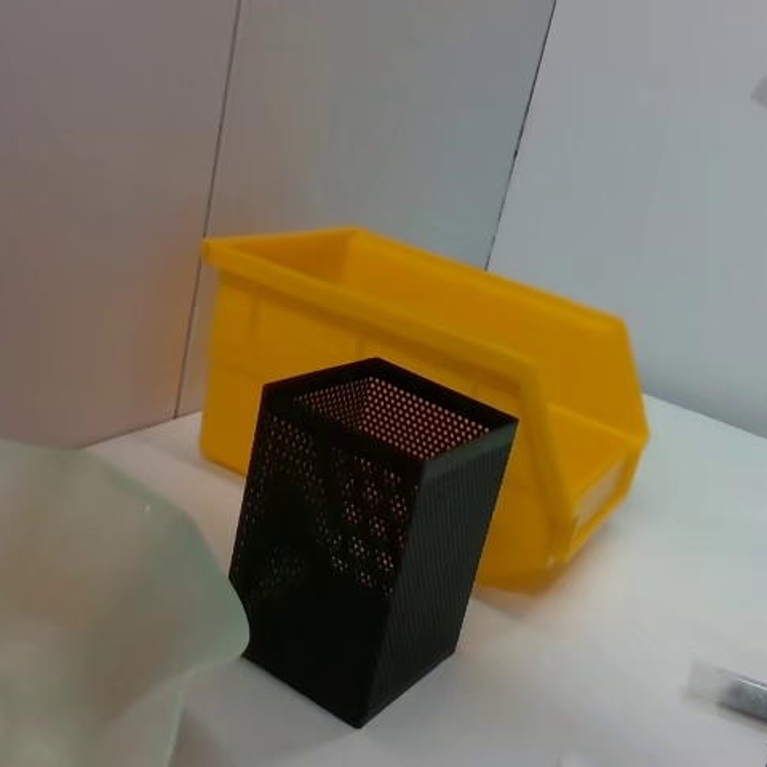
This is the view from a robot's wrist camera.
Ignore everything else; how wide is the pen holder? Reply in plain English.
A gripper closing on the pen holder needs an opening of about 0.099 m.

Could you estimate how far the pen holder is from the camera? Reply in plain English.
Along the camera's viewing axis, the pen holder is 0.339 m out.

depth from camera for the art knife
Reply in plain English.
The art knife is at a depth of 0.424 m.

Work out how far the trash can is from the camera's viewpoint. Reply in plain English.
Seen from the camera, the trash can lies at a depth of 0.434 m.

